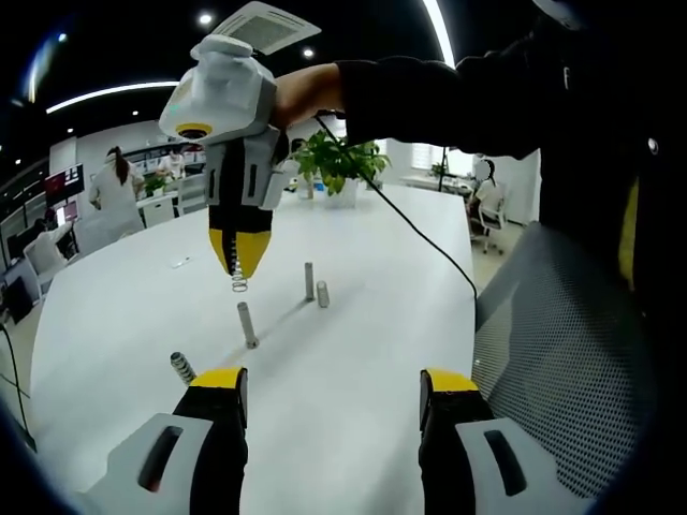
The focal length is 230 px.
Q1. Which of the point at (423, 258) and the point at (306, 155) is the camera farther from?
A1. The point at (306, 155)

Q2. Which of the point at (234, 252) and the point at (365, 422) is the camera farther from?
A2. The point at (234, 252)

Q3. Which of the point at (452, 207) and the point at (166, 344) is the camera farther from?
A3. The point at (452, 207)

Q4. At what distance from the camera does the point at (256, 446) appear? Give it in centimetres.
A4. 13.4 centimetres

Q5. Give the 3D distance separating the point at (166, 344) and the point at (234, 252). Give it in centimetres.
A5. 17.3 centimetres

Q6. Find the real distance, not the image one, between the point at (306, 155) and the point at (452, 207). Give it in centimetres.
A6. 81.2 centimetres

Q7. I want to know how far the point at (256, 446) is from the point at (423, 258). Give it in centimetres.
A7. 46.0 centimetres

